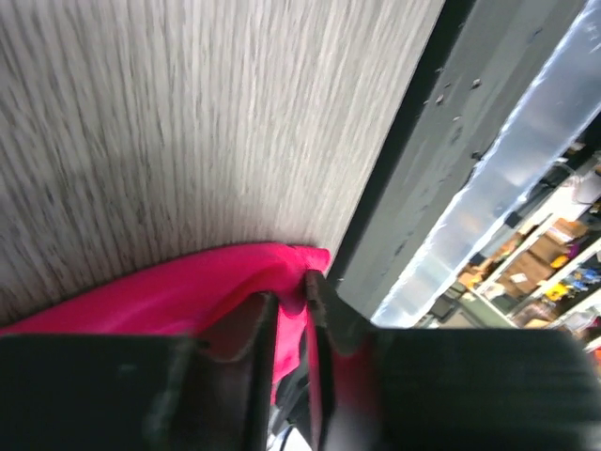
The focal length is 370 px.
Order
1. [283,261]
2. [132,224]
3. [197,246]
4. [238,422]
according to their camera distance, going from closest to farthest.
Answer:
[238,422] → [132,224] → [197,246] → [283,261]

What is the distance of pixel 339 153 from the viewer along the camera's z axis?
4.93 inches

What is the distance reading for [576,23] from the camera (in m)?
0.19

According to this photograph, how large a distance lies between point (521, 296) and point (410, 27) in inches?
163.61

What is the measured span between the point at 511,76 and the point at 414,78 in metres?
0.08

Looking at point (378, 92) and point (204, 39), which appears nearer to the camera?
point (204, 39)

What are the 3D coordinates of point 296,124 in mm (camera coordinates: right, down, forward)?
(-1, -28, 100)

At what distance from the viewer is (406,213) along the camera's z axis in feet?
0.72

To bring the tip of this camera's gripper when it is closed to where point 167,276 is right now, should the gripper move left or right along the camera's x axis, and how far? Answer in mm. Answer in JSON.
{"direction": "left", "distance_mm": 31}

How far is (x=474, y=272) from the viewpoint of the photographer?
3.79 metres

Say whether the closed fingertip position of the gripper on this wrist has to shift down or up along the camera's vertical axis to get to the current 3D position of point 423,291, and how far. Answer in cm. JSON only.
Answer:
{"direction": "down", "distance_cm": 8.2}

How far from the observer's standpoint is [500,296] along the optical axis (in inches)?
146.91

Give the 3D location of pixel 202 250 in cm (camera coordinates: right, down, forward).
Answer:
(-2.9, 0.7, 11.0)

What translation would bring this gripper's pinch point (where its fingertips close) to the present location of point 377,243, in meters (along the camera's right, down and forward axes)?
(0.049, -0.008, 0.072)

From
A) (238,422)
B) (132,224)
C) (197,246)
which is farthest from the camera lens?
(197,246)

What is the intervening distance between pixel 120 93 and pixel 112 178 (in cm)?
1.8

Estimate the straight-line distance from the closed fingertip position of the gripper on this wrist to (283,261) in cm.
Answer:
2.3

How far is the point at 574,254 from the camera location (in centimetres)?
321.3

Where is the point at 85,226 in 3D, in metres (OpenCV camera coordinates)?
(-0.045, 0.000, 0.076)

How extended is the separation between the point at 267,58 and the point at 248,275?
6.4cm

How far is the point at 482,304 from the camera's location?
12.419ft

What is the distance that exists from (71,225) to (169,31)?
42 mm

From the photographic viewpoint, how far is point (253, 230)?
0.398ft

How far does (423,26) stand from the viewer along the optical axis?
0.11 metres

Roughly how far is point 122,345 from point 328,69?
0.268 feet

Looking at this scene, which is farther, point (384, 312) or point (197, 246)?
point (384, 312)

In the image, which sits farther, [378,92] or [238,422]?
[378,92]
